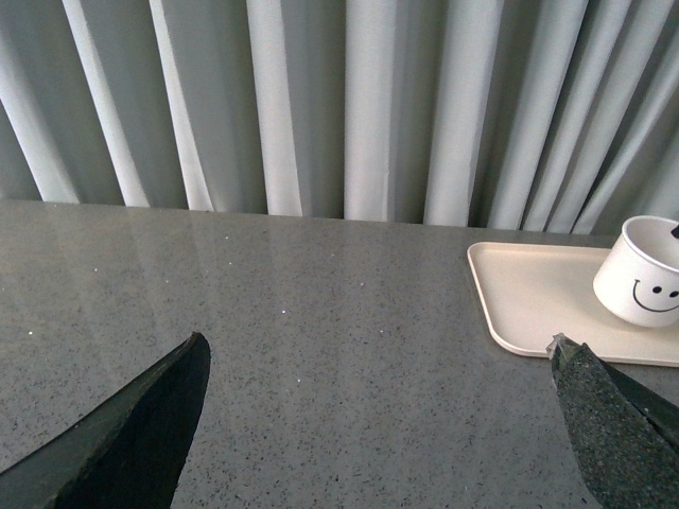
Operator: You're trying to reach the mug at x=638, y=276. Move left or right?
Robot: right
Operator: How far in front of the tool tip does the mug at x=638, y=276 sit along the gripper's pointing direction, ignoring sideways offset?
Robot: about 26.8cm
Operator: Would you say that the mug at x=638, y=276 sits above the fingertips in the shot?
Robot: yes
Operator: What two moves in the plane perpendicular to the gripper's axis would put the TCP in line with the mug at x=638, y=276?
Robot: right 28.3cm and down 14.7cm
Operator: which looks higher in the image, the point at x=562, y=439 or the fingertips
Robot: the fingertips
